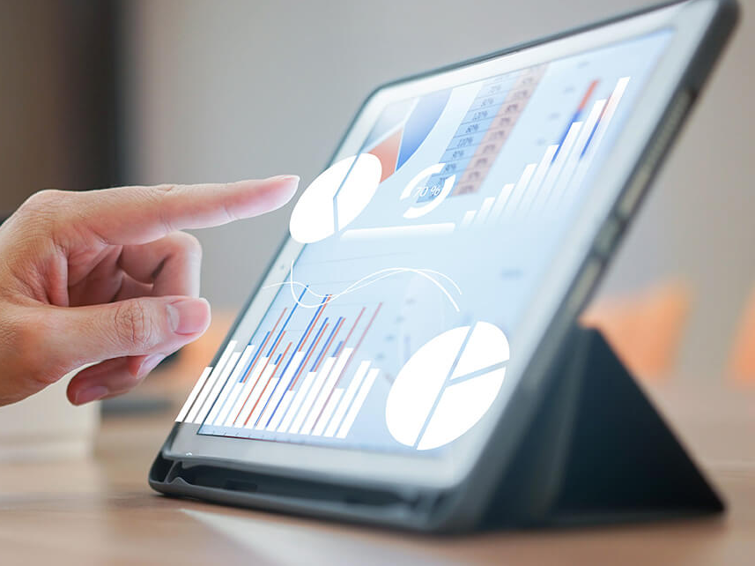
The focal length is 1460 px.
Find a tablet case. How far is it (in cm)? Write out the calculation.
Position in the image: (554, 450)
Endpoints: (166, 494), (735, 22)
Size in the image = √((735 − 166)² + (494 − 22)²) = 739 px
True size ≈ 23.3 cm
Distance = focal length × true size ÷ size in the image = 1460 × 23.3 ÷ 739 = 46.0 cm
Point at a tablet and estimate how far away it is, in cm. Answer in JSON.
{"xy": [449, 258], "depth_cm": 48.5}
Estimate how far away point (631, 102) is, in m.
0.459
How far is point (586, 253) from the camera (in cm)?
43.5
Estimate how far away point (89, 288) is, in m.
0.672
